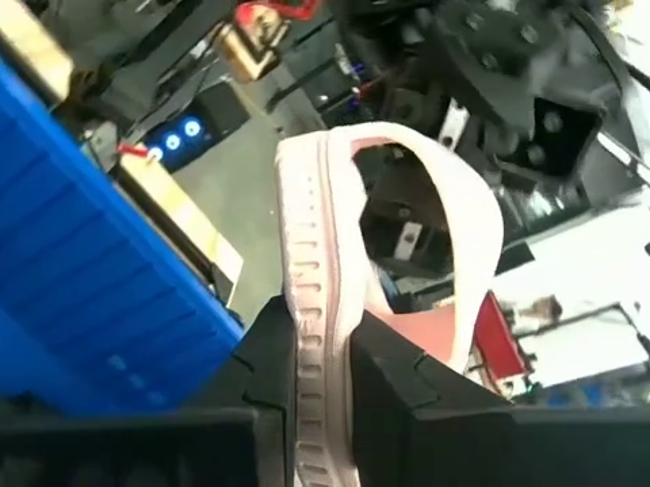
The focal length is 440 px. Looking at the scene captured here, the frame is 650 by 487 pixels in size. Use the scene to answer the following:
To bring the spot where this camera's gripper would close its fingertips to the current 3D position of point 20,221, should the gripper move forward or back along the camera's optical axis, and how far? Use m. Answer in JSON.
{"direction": "forward", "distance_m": 0.271}

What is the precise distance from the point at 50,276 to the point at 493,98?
41.2 cm

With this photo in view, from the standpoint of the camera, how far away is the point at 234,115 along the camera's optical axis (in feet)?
7.306

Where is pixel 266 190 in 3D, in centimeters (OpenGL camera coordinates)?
(-46.5, 41.6, -341.4)

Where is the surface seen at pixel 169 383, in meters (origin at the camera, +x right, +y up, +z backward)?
(-0.172, -0.155, -0.474)

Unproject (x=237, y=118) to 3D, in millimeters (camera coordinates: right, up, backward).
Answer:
(-452, 644, -2238)

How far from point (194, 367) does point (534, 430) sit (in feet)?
1.524

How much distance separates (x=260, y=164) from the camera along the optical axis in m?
3.542

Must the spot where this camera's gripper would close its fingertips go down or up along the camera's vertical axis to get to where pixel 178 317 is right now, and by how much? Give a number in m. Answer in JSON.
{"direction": "down", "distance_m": 0.056}

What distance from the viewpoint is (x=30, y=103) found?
33.6cm

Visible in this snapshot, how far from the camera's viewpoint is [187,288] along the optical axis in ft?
1.382

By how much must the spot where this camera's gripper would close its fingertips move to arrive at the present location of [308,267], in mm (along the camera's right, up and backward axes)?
(-4, 13, 14)

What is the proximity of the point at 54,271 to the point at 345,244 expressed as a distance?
1.346 feet

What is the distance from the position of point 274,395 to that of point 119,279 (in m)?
0.397

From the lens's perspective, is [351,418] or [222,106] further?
[222,106]

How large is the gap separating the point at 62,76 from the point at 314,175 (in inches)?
27.53

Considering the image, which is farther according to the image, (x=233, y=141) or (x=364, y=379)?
(x=233, y=141)

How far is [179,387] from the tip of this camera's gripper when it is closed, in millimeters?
426

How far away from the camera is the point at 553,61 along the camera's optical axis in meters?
0.229

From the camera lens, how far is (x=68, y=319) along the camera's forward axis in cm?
43.7

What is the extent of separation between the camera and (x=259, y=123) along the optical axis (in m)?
3.885

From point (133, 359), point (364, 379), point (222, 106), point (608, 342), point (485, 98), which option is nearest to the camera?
point (364, 379)

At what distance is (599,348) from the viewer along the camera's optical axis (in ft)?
14.356

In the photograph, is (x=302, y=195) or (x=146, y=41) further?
(x=146, y=41)

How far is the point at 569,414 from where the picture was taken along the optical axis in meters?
0.039

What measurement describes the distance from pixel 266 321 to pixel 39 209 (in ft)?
1.245

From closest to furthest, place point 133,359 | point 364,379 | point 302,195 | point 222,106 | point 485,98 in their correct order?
point 364,379, point 302,195, point 485,98, point 133,359, point 222,106
